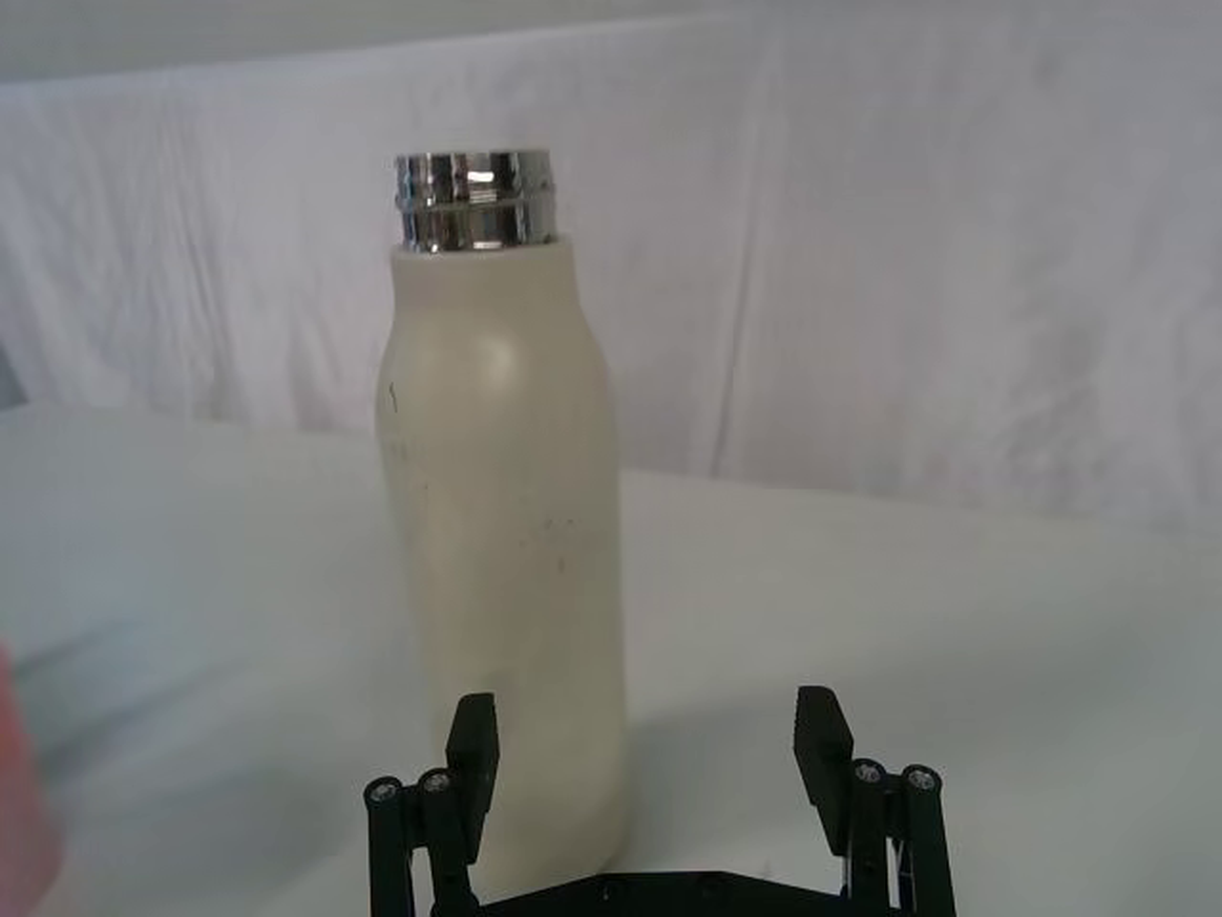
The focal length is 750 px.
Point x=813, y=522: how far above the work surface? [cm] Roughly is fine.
0
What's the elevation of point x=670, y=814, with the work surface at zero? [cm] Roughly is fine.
0
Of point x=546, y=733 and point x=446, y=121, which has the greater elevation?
point x=446, y=121
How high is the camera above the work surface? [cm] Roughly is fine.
22
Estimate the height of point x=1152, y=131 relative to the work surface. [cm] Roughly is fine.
23
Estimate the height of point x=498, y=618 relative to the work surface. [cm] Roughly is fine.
11
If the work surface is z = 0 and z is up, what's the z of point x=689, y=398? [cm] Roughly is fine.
4
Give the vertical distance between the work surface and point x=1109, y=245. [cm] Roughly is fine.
16
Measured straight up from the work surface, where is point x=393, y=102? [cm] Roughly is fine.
27
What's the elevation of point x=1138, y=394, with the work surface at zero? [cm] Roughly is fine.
7
